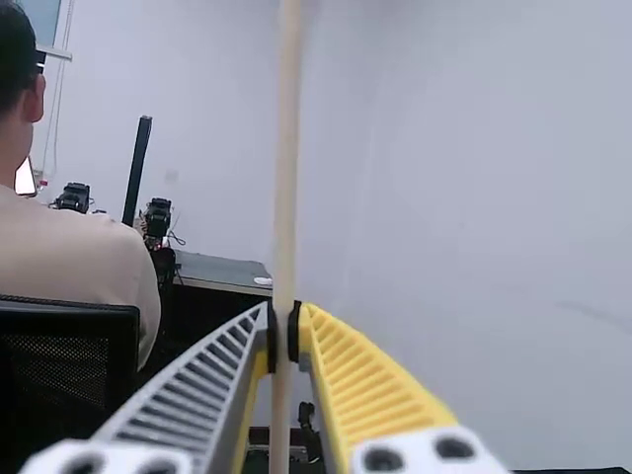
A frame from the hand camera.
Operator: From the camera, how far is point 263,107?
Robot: Roughly 69.4 in.
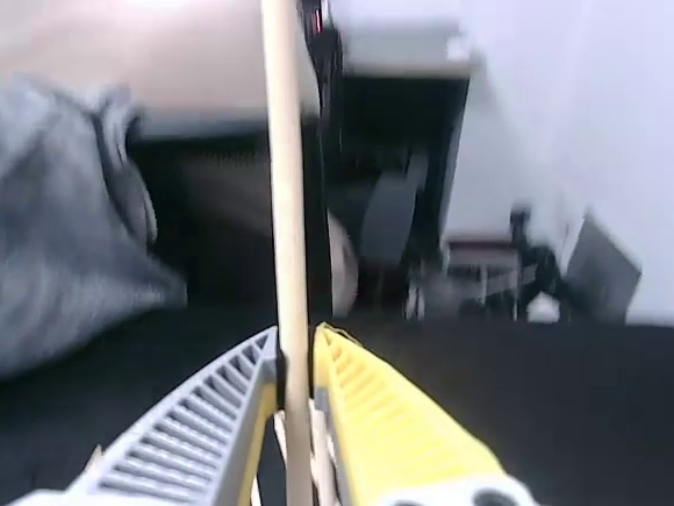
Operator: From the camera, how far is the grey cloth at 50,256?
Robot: Roughly 17.7 in.
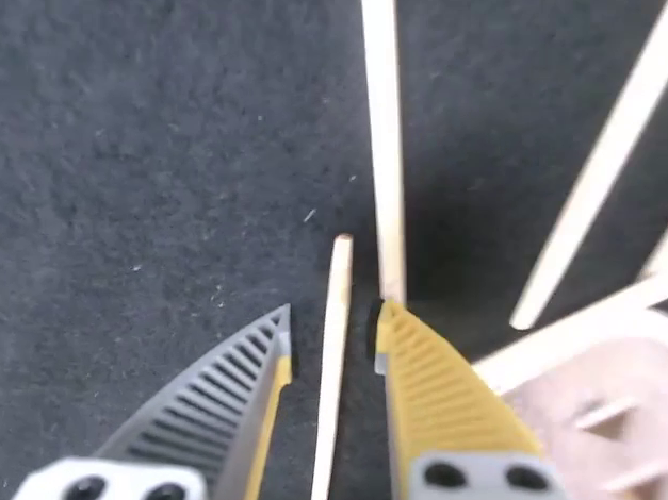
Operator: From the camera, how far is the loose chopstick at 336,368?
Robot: Roughly 5.9 in.
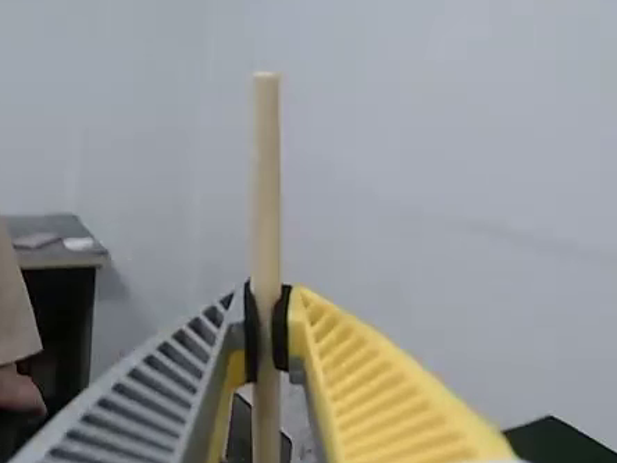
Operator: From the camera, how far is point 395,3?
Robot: Roughly 39.7 in.
